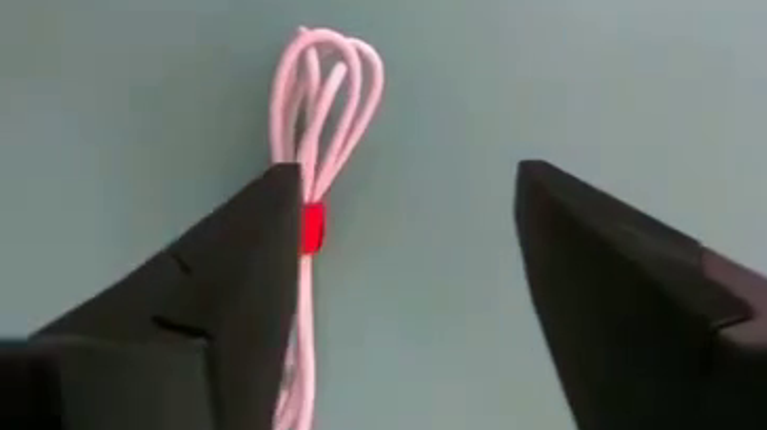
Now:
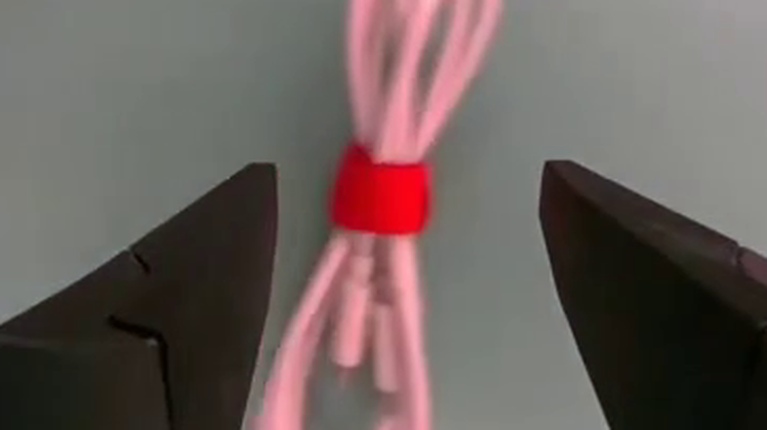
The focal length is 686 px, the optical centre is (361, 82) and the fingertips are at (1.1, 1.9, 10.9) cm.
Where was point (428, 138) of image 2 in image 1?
[323, 184]
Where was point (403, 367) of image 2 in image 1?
[298, 353]
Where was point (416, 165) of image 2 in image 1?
[313, 204]
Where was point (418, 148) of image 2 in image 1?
[315, 192]
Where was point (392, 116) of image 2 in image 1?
[303, 165]
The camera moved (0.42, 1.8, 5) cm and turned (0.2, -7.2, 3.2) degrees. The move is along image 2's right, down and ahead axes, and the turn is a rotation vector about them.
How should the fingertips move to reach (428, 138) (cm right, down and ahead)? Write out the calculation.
Match in image 1: (323, 184)
Lens distortion: small
Corrected for the turn = (323, 184) rotated by (-0.2, 7.2, -3.2) degrees = (415, 186)
Shift in y = 186 − 138 = 48 px
Pixels from centre = 186 − 82 = 104 px
Depth = (focal length × move down − pixels from centre × move ahead) ÷ shift = (686 × 1.8 − 104 × 5) ÷ 48 = (1234.8 − 520) ÷ 48 = 714.8 ÷ 48 = 14.9 cm
Right of the camera = (x − centre x) × depth ÷ focal length = (428 − 361) × 14.9 ÷ 686 = 1.5 cm
Down from the camera = (y − centre y) × depth ÷ focal length = (138 − 82) × 14.9 ÷ 686 = 1.2 cm
Offset = (right, down, depth) − fingertips = (1.5, 1.2, 14.9) − (1.1, 1.9, 10.9) = (0.4, -0.7, 4.0) cm
Between the fingers? no
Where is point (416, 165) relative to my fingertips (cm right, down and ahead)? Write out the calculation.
Match in image 1: (313, 204)
Lens distortion: small
Corrected for the turn = (313, 204) rotated by (-0.2, 7.2, -3.2) degrees = (406, 207)
Shift in y = 207 − 165 = 42 px
Pixels from centre = 207 − 82 = 125 px
Depth = (focal length × move down − pixels from centre × move ahead) ÷ shift = (686 × 1.8 − 125 × 5) ÷ 42 = (1234.8 − 625) ÷ 42 = 609.8 ÷ 42 = 14.5 cm
Right of the camera = (x − centre x) × depth ÷ focal length = (416 − 361) × 14.5 ÷ 686 = 1.2 cm
Down from the camera = (y − centre y) × depth ÷ focal length = (165 − 82) × 14.5 ÷ 686 = 1.8 cm
Offset = (right, down, depth) − fingertips = (1.2, 1.8, 14.5) − (1.1, 1.9, 10.9) = (0.1, -0.1, 3.6) cm
Between the fingers? no
